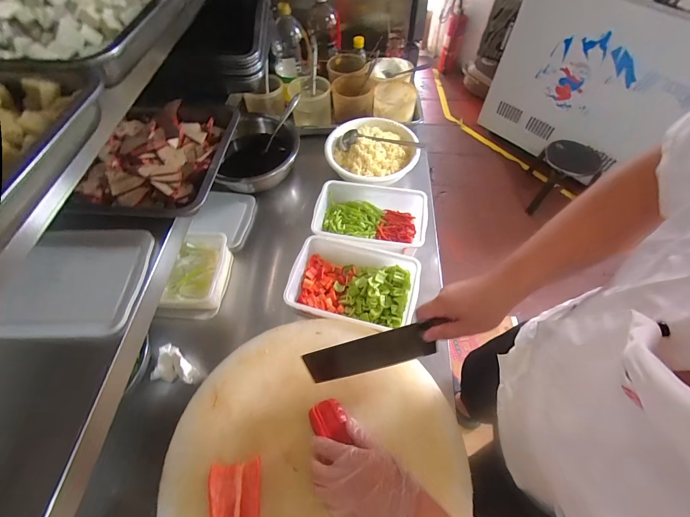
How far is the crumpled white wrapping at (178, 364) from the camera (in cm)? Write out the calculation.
Endpoints: (150, 374), (200, 374)
True span ≈ 10.0 cm
Apparent span = 200 - 150 = 50 px
Focal length ≈ 310 px
Depth = focal length * true span / apparent span = 310 * 10.0 / 50 = 62.0 cm
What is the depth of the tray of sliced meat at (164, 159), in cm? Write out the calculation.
Endpoints: (66, 210), (239, 113)
True span ≈ 37.2 cm
Apparent span = sqrt((239 - 66)^2 + (210 - 113)^2) = 198 px
Depth = focal length * true span / apparent span = 310 * 37.2 / 198 = 58.2 cm
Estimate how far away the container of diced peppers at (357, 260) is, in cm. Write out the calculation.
Endpoints: (291, 269), (417, 299)
True span ≈ 27.7 cm
Apparent span = sqrt((417 - 291)^2 + (299 - 269)^2) = 130 px
Depth = focal length * true span / apparent span = 310 * 27.7 / 130 = 66.1 cm
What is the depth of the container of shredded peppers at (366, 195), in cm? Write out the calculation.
Endpoints: (314, 209), (427, 222)
True span ≈ 28.2 cm
Apparent span = sqrt((427 - 314)^2 + (222 - 209)^2) = 114 px
Depth = focal length * true span / apparent span = 310 * 28.2 / 114 = 76.7 cm
